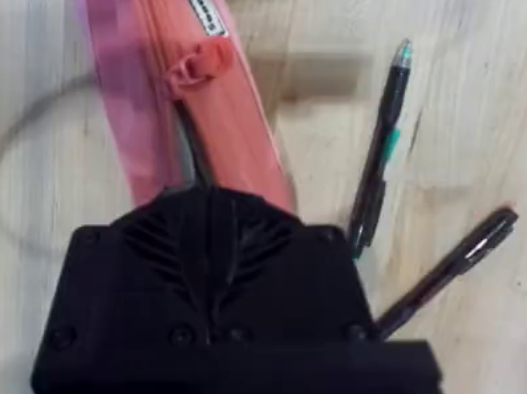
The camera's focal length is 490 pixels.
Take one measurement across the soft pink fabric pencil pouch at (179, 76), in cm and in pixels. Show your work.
Actual size ~ 7.8 cm
Endpoints: (105, 102), (244, 55)
Size in pixels = sqrt((244 - 105)**2 + (102 - 55)**2) = 147 px
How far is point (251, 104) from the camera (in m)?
0.25
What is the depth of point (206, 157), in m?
0.23
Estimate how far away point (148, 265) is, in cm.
15.3
